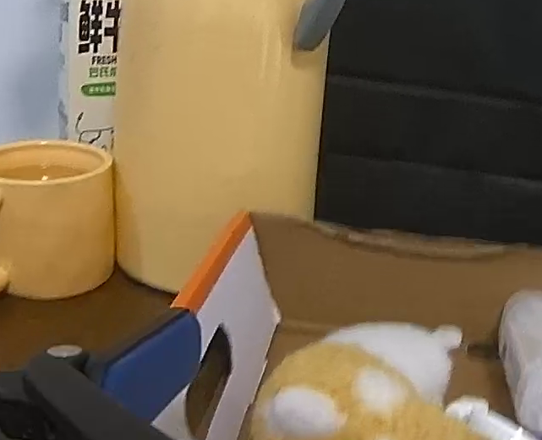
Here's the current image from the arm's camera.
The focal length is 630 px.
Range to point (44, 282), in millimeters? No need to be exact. 373 mm.
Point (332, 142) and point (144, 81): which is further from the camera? Point (332, 142).
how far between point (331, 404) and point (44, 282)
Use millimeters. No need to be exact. 232 mm.
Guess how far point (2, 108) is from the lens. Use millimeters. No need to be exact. 675 mm.
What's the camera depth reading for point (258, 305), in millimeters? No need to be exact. 333 mm.
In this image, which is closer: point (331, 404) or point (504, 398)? Point (331, 404).
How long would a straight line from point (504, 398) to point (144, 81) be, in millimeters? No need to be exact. 270 mm.
